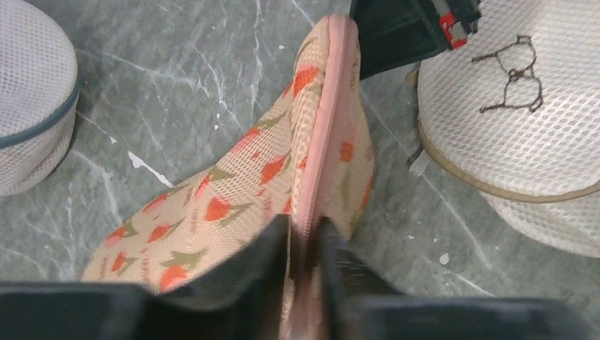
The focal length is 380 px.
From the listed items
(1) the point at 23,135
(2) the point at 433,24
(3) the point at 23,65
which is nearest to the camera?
(2) the point at 433,24

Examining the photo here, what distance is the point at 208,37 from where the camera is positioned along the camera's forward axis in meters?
0.371

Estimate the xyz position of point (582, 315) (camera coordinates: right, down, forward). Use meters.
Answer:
(0.194, 0.100, 0.246)

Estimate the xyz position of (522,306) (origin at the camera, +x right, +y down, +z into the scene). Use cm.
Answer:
(2.0, 1.2, 3.3)

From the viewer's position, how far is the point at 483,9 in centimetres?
26.2

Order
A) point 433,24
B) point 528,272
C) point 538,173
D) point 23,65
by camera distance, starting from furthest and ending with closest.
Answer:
1. point 23,65
2. point 528,272
3. point 538,173
4. point 433,24

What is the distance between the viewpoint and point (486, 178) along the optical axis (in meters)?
0.244

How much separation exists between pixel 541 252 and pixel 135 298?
295 millimetres

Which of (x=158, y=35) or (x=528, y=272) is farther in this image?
(x=158, y=35)

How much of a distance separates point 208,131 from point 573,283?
0.316 m

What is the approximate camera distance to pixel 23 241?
414 millimetres

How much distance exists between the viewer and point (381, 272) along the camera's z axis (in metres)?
0.293

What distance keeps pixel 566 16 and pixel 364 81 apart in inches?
5.71

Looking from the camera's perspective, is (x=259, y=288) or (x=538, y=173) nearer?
(x=259, y=288)

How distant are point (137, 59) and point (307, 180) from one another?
337 millimetres

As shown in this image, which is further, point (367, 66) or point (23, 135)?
point (23, 135)

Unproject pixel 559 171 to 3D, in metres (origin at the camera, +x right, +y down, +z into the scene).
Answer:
(0.158, 0.001, 0.222)

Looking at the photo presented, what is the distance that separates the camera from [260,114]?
343 mm

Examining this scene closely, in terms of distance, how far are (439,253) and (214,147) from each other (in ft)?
0.701

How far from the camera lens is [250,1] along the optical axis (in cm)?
36.1

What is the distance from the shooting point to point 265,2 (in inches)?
14.03

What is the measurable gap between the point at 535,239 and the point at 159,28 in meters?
0.383

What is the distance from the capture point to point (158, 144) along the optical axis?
37.4cm
